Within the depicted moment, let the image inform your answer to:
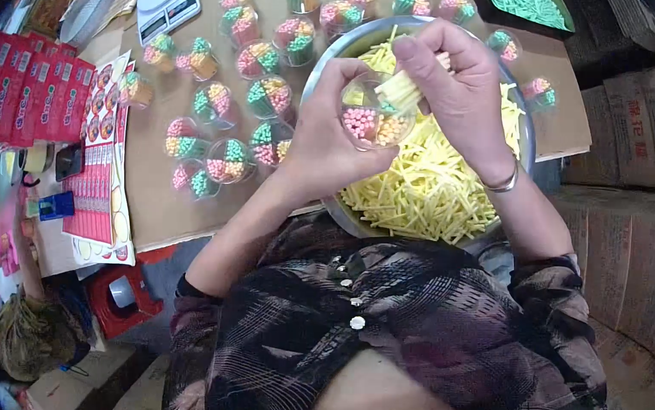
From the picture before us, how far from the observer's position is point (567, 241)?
20.8cm

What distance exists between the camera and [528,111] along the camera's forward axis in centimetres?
29.1

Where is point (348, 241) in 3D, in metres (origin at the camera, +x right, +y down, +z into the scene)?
(0.023, 0.041, 0.290)

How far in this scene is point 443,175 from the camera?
0.964 ft

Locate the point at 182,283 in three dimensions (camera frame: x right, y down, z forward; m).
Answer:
(-0.188, 0.098, 0.291)

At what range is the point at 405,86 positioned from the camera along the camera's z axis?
0.514 feet

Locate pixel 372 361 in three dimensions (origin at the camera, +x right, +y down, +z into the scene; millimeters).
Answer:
(31, 117, 170)

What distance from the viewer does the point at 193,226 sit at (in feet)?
1.297

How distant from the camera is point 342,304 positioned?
0.191 metres

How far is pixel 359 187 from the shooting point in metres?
0.326

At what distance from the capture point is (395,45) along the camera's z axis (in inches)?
5.16

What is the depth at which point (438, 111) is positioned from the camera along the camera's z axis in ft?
0.494
